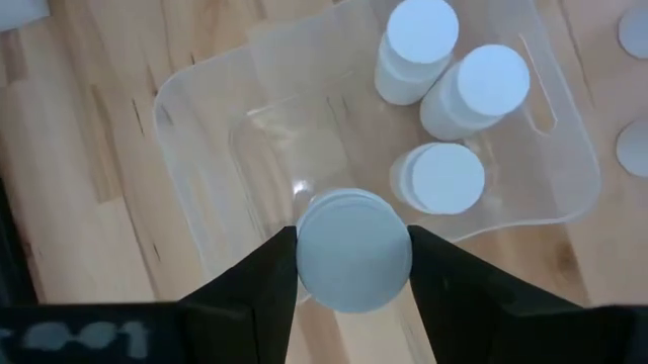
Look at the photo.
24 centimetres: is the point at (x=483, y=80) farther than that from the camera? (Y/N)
N

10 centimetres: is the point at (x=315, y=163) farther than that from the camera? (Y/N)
Y

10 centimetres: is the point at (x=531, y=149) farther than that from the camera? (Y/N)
Y

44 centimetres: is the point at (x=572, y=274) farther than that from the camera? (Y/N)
N

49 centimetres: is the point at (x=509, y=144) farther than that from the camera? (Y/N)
N

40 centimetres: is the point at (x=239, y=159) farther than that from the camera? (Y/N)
N

